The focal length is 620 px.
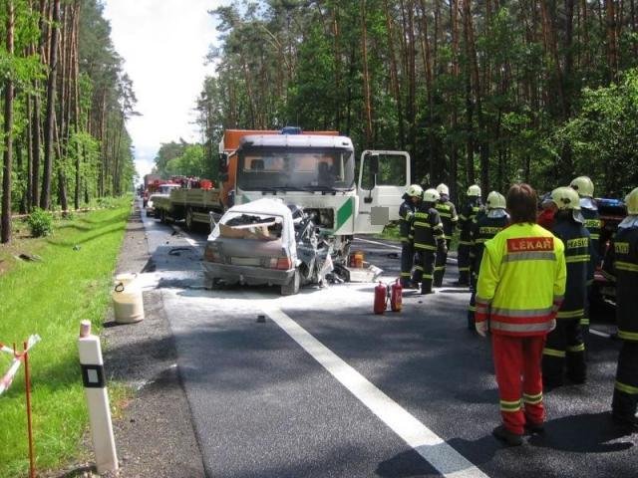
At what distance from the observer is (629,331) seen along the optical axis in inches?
178

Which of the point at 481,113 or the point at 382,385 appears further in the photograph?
the point at 481,113

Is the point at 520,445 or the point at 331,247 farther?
the point at 331,247

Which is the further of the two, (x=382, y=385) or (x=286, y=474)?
(x=382, y=385)

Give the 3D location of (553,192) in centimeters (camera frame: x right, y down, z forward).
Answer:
(210, -41, 557)

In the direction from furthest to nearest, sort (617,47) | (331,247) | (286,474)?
(617,47)
(331,247)
(286,474)

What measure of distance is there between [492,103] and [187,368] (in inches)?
849

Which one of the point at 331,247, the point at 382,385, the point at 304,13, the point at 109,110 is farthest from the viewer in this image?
the point at 109,110

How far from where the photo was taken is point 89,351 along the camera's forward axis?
3850 millimetres

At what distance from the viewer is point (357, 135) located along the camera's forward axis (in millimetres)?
38750

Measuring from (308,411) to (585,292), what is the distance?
2633mm

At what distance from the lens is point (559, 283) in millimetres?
4449

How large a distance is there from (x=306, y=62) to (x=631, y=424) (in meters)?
36.0

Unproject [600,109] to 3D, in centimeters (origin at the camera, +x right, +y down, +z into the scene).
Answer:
(748, -346, 1655)

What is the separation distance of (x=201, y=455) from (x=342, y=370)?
217 centimetres

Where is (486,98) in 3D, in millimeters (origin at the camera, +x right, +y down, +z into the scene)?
(6901, -5795, 25578)

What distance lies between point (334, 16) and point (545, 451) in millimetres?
34869

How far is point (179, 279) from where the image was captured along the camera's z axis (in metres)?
11.9

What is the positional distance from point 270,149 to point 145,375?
25.4 ft

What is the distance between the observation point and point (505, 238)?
4.33 metres

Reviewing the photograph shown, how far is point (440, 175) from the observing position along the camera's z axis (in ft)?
110

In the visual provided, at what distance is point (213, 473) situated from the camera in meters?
3.86

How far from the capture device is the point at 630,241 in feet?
15.0
